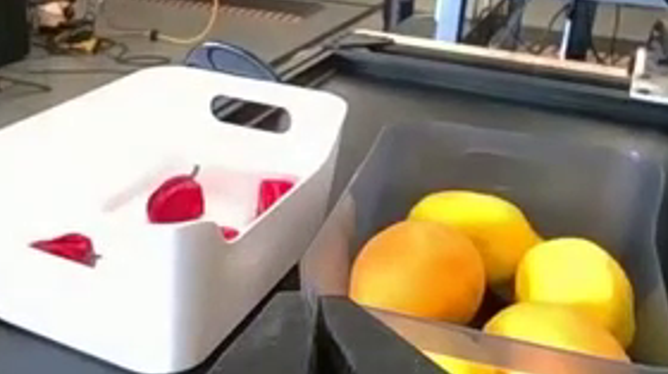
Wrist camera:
1. Now determine: the surface at (82, 70) or the surface at (342, 10), which is farther from the camera?
The surface at (342, 10)
2. How much further from the lens than the surface at (29, 237) is the surface at (471, 65)?
About 0.384 m
3. Which is closest to the camera between the surface at (53, 53) and the surface at (325, 310)?
The surface at (325, 310)
4. How far do you reckon the surface at (82, 70) is from the surface at (471, 65)?
About 3.063 m
